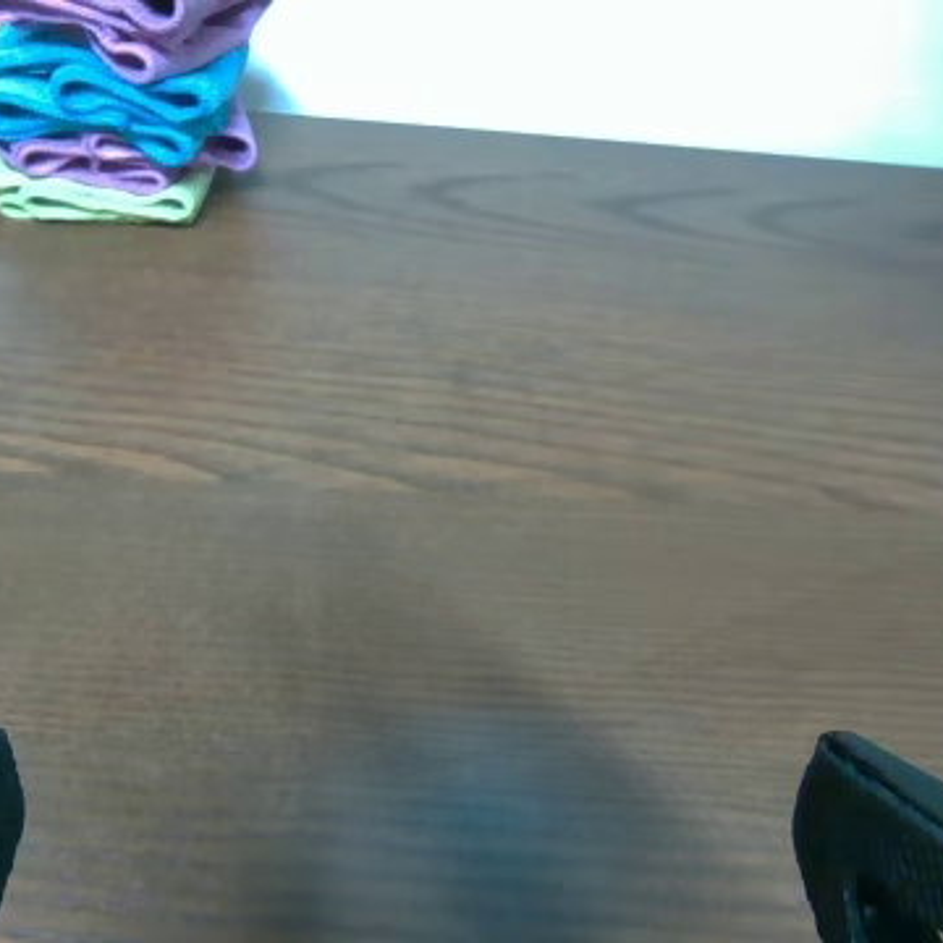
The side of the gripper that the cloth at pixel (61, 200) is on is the left.
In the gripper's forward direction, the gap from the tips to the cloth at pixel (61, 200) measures 383 mm.
